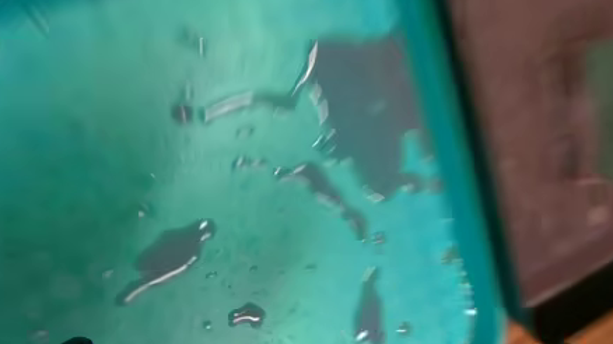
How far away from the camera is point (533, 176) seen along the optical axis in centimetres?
29.9

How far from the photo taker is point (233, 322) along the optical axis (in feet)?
0.796

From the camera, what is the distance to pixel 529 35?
28.7 cm

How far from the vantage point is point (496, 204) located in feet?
0.885

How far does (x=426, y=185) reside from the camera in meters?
0.274

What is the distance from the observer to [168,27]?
220 mm

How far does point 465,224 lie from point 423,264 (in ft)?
0.118

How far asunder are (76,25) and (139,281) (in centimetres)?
12.2

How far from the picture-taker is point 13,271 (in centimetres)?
20.8

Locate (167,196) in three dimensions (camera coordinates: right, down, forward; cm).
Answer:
(-6.9, 1.2, 22.7)

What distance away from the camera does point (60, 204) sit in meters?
0.212

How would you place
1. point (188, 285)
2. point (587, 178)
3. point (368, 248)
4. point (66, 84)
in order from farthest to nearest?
point (587, 178)
point (368, 248)
point (188, 285)
point (66, 84)

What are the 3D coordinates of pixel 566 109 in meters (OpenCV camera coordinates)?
(0.175, -0.042, 0.302)

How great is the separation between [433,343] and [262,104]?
18.7 centimetres

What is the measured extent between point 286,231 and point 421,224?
87 mm

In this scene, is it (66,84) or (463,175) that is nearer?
(66,84)

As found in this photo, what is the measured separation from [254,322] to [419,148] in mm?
138

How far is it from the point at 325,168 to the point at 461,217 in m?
0.093

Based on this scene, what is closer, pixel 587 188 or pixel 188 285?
pixel 188 285

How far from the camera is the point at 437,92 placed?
26.2 centimetres

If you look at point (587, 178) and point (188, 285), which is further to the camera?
point (587, 178)

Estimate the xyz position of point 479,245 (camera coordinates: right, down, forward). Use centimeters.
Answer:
(10.6, 4.5, 27.3)

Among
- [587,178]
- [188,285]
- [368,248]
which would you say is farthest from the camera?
[587,178]
